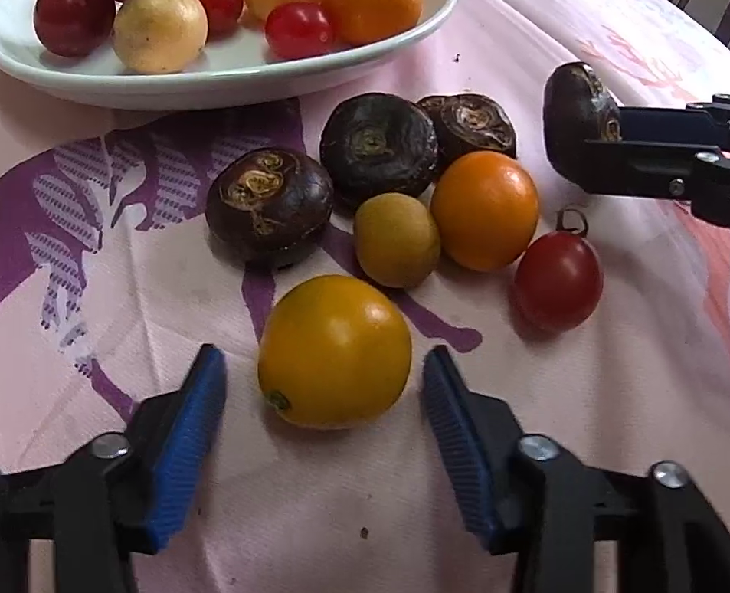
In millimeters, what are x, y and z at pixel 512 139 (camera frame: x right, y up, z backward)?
(57, 58, -167)

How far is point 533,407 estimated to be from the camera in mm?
131

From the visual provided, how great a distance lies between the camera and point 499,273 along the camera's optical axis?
15.4cm

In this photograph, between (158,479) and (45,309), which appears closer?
(158,479)

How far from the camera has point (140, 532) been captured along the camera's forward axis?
6.3cm

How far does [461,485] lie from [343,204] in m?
0.10

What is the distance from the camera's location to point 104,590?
0.155 ft

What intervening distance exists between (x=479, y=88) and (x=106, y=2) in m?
0.18

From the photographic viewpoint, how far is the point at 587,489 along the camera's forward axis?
2.72 inches

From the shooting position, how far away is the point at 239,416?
0.12 m

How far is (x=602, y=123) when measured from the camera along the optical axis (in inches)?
5.60

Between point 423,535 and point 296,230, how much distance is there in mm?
91

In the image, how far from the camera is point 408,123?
5.82 inches

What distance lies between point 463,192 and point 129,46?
5.35 inches

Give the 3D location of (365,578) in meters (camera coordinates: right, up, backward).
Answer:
(0.002, -0.070, -0.102)

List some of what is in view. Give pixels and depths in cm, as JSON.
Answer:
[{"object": "yellow-orange citrus", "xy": [333, 349], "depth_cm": 10.1}, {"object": "white plate", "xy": [409, 39], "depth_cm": 16.0}, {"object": "cherry tomato", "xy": [556, 279], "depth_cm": 13.1}]

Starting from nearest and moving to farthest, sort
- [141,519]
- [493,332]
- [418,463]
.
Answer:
1. [141,519]
2. [418,463]
3. [493,332]

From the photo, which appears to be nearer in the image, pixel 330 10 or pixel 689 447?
pixel 689 447
